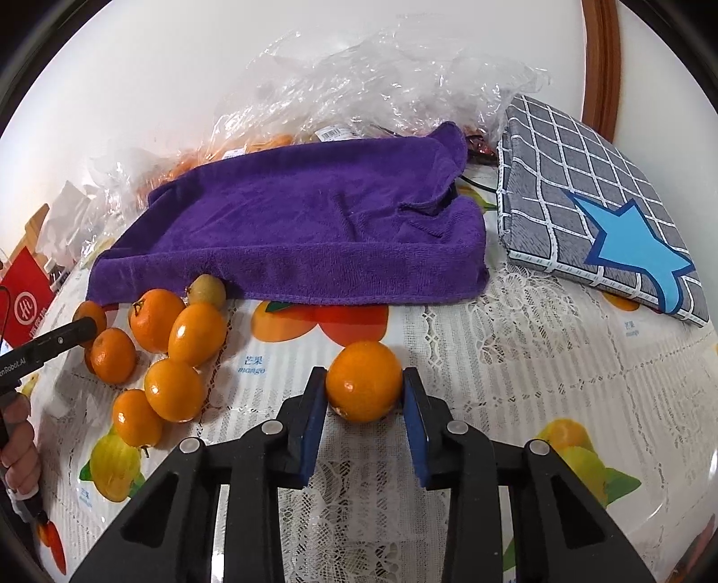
> Is the kumquat small enough across to fit a 13 mm opening?
No
> The purple towel @ [310, 224] is how far from the kumquat @ [365, 381] (millimetres)?
155
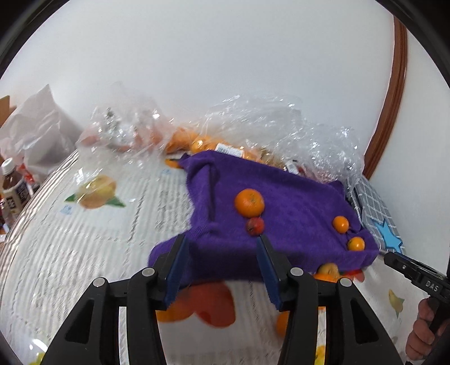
> Is the small red fruit small enough across to fit a 50 mm opening?
Yes
> The small red fruit @ [255, 225] is how far from the mandarin @ [249, 203] (millimetres)?
33
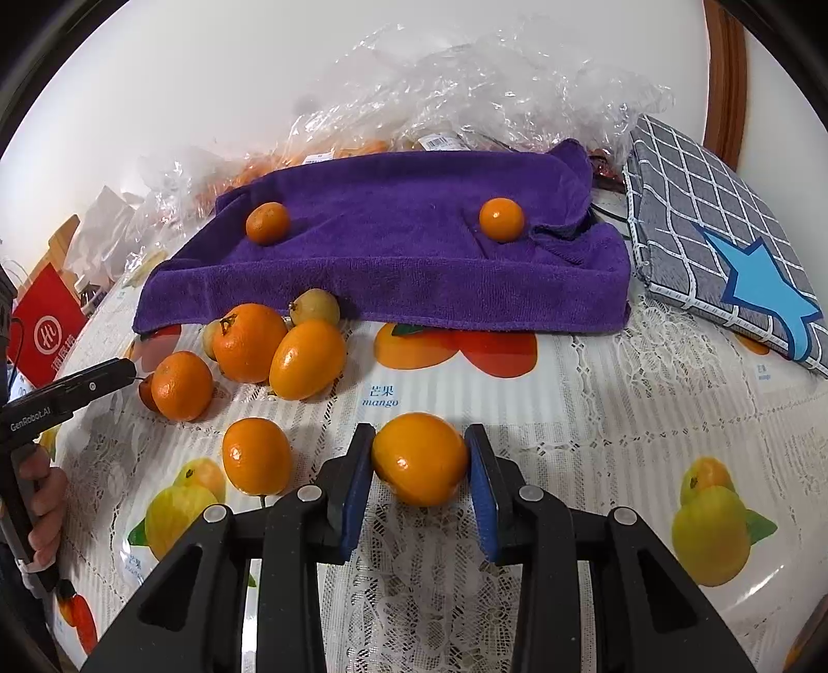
> Is the orange fruit small enough across to fit a 80 mm opening?
Yes
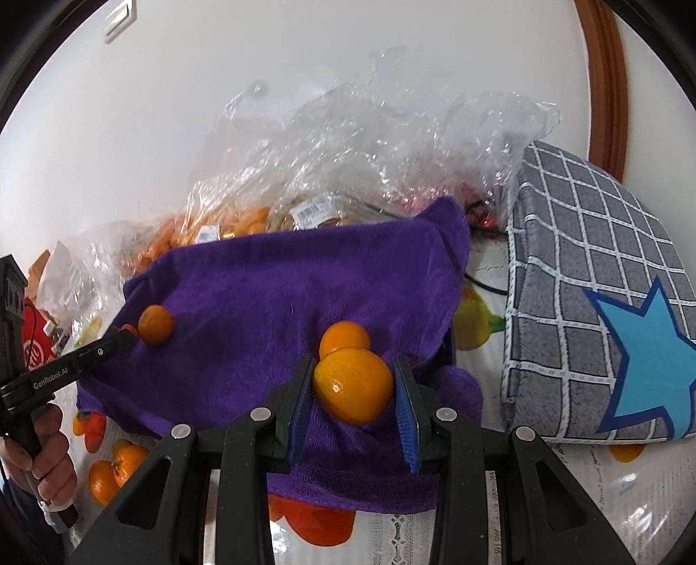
> Is the large mandarin small enough across to fit a 61 mm opening?
Yes
